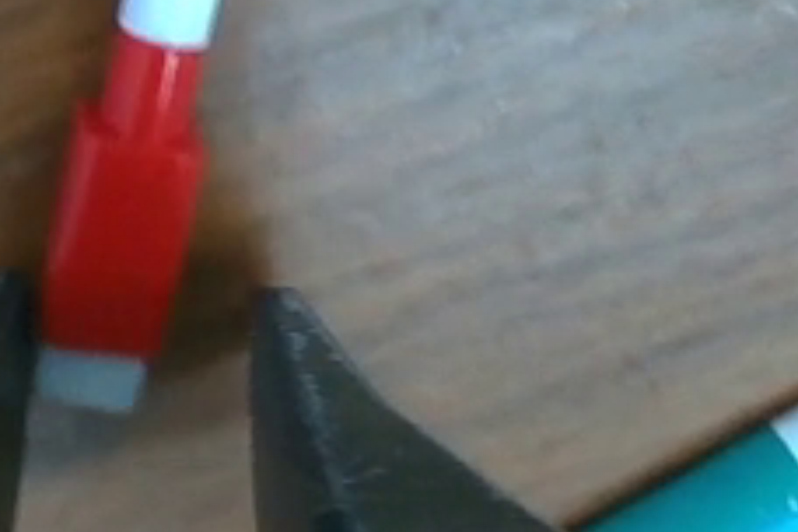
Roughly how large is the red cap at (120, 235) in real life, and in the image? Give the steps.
Real span: about 3.3 cm
Edge pixels: (96, 352), (160, 50)
Span in the image = sqrt((160 - 96)^2 + (352 - 50)^2) = 309 px
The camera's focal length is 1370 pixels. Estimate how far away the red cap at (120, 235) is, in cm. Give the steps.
Depth = focal length * real span / span in the image = 1370 * 3.3 / 309 = 14.6 cm
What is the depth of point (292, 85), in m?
0.15
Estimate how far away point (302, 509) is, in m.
0.08
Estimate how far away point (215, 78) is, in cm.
14.5
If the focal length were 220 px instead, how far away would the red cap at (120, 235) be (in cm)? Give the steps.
Depth = focal length * real span / span in the image = 220 * 3.3 / 309 = 2.3 cm
